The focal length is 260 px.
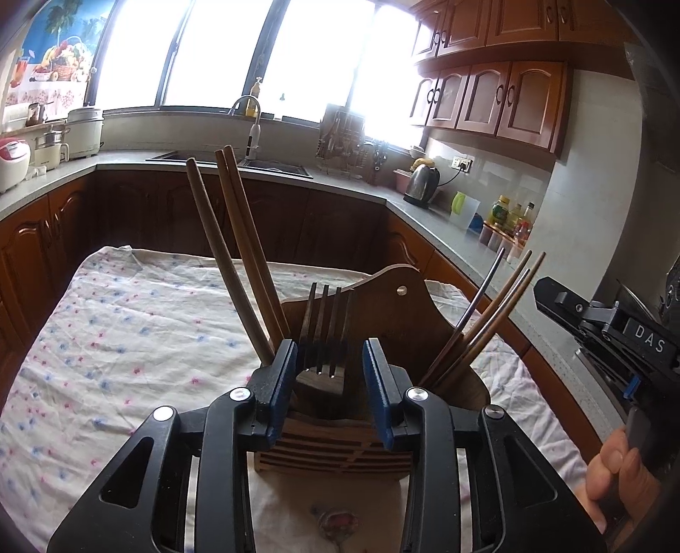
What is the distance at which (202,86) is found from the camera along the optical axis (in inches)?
50.06

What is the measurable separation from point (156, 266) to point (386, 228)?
965 millimetres

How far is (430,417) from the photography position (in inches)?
2.59

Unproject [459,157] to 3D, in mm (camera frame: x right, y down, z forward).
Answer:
(843, -776, 1394)

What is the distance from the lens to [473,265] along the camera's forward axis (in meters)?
0.664

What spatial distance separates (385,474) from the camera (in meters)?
0.179

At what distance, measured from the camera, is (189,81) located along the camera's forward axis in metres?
1.224

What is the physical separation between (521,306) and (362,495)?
1.852 feet

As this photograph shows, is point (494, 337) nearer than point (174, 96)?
Yes

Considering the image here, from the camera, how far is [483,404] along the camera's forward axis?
13.4cm

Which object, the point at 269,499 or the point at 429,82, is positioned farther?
the point at 429,82

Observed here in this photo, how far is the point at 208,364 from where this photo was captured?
26.1 centimetres

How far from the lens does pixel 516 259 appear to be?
79.1cm

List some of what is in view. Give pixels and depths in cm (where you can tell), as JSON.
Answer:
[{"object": "holder", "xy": [383, 323], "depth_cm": 16.8}, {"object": "desk", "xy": [127, 319], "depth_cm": 26.8}, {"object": "fork", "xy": [326, 383]}]

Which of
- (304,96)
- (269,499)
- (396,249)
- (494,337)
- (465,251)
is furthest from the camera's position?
(304,96)

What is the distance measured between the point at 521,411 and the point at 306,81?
1936 millimetres

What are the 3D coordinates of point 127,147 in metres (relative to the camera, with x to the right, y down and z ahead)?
(-1.327, -0.877, 1.201)

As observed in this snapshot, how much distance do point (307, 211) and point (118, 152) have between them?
1263 mm
